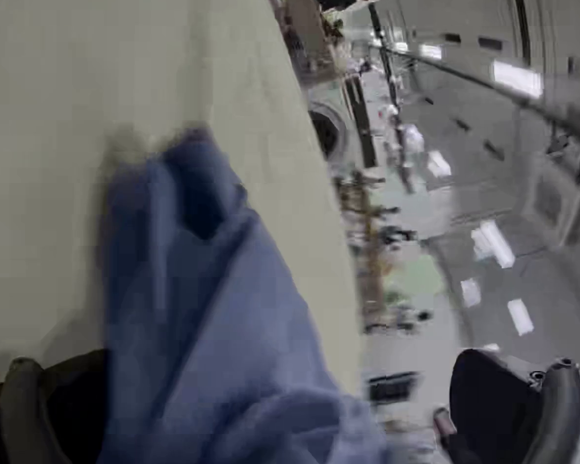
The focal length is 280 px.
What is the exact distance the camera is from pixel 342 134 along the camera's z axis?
150.6cm

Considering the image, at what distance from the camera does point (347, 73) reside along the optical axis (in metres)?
1.27

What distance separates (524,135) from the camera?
4519 millimetres

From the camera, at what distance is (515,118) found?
15.410ft

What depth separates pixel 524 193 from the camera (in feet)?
9.77

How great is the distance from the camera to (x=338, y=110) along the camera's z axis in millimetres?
1398

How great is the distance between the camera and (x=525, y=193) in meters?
2.95

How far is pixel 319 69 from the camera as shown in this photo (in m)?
1.36
